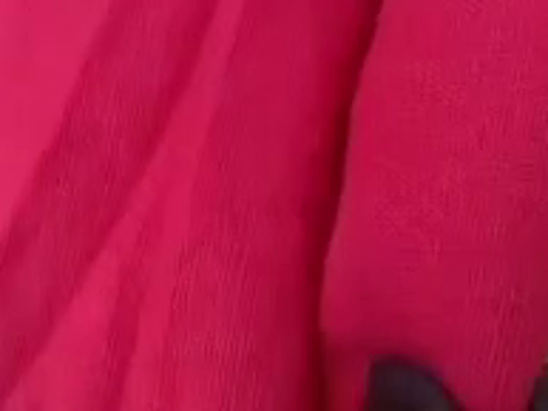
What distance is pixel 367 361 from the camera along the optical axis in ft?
0.334

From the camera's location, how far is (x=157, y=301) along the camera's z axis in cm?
12.0

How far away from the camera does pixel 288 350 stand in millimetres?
113

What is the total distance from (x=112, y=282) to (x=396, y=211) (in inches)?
1.65

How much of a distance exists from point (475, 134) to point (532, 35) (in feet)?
0.044

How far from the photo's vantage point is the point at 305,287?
11.6 centimetres

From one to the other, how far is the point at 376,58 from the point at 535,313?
0.126 ft

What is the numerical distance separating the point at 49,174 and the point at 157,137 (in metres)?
0.016

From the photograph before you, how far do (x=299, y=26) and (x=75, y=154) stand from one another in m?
0.035

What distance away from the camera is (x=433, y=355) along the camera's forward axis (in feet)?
0.308

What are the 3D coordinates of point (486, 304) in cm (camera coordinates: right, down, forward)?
(2.2, 1.0, 9.3)

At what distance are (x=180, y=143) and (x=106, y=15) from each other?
0.95 inches

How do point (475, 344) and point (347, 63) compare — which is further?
point (347, 63)

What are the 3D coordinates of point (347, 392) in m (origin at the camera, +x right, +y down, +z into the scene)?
(0.009, 0.022, 0.105)

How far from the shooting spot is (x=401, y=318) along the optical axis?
98mm

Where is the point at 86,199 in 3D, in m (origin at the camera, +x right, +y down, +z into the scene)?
(-0.025, -0.001, 0.130)

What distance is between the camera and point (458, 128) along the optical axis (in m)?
0.100

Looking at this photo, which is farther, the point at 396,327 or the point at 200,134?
the point at 200,134

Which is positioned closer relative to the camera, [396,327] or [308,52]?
[396,327]

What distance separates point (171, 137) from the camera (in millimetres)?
129

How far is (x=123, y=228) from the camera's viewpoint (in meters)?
0.127
